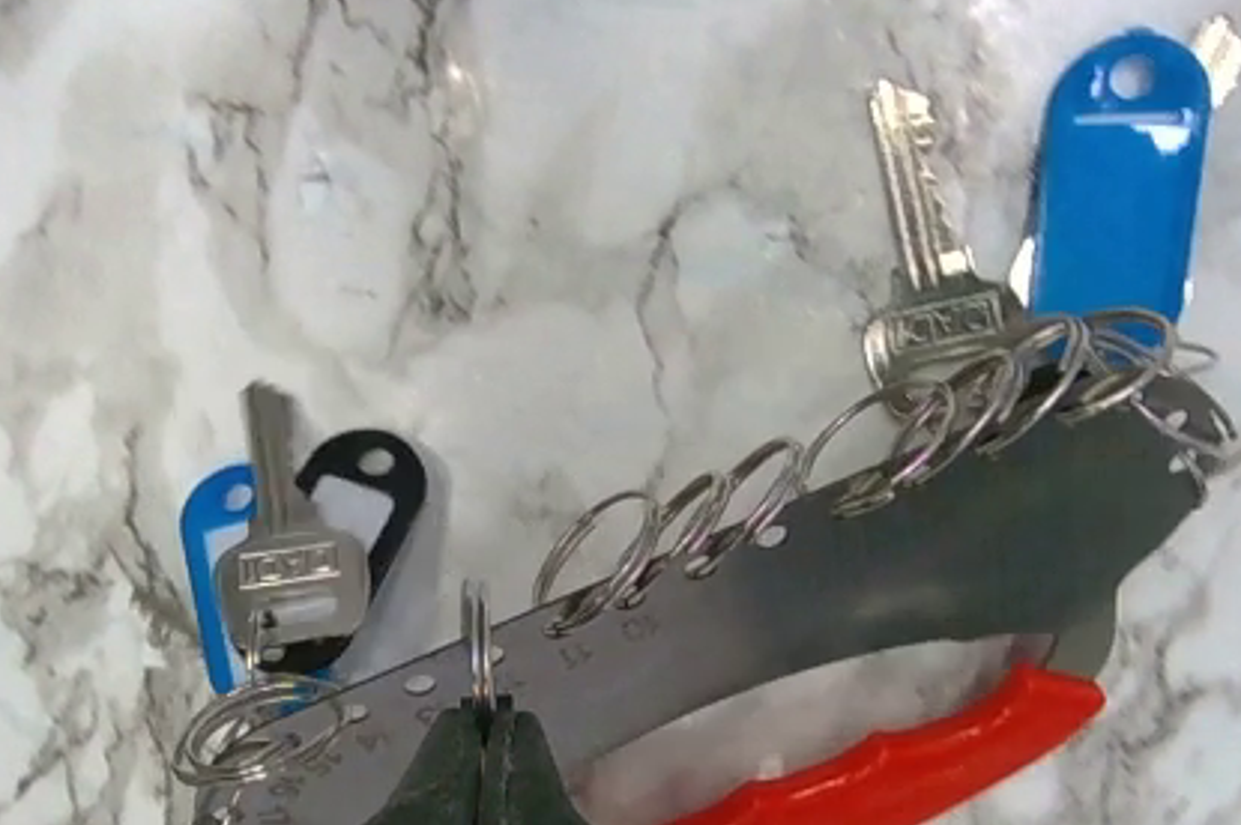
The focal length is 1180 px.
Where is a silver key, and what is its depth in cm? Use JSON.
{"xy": [922, 246], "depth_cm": 18.7}
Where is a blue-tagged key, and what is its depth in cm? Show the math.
Position in the image: (1125, 141)
Endpoints: (1039, 143), (1199, 182)
Span in pixels = sqrt((1199 - 1039)^2 + (182 - 143)^2) = 165 px
Physical span: about 2.3 cm
Distance from the camera = focal length * physical span / span in pixels = 1180 * 2.3 / 165 = 16.4 cm
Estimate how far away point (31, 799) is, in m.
0.244
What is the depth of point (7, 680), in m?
0.238
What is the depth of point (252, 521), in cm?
20.8
